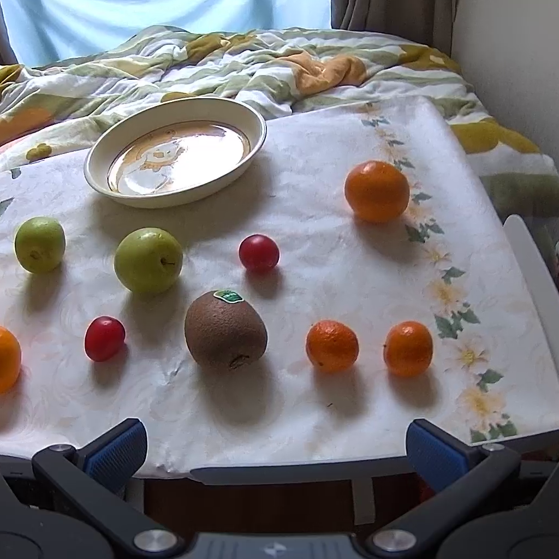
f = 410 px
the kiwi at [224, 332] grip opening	50 mm
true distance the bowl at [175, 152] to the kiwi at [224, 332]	264 mm
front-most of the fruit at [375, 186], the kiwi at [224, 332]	the kiwi
